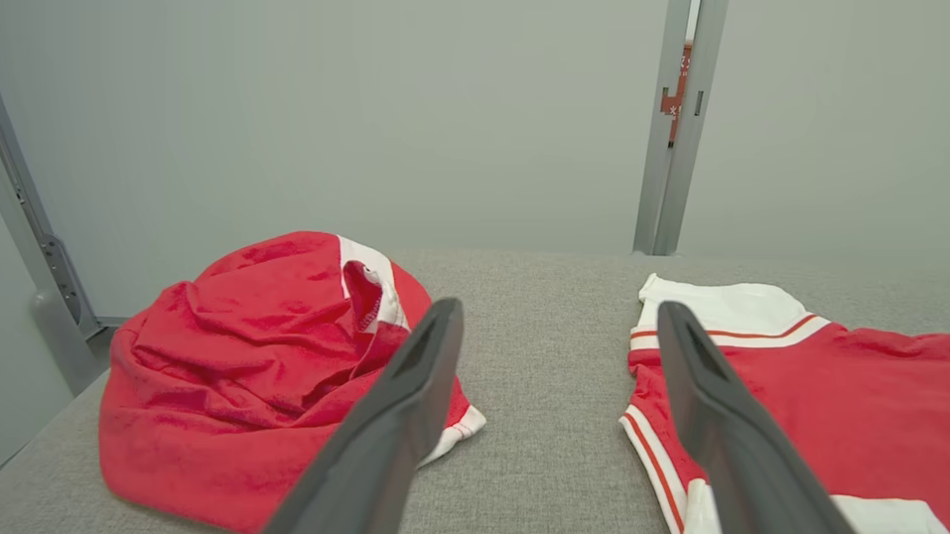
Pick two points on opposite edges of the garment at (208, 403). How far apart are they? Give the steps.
Physical size ≈ 21.8 cm
Edge pixels: (134, 501), (338, 236)
Size in pixels = √((338 − 134)² + (501 − 236)²) = 334 px
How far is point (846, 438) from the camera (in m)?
0.275
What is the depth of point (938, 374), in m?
0.328
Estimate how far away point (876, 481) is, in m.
0.251
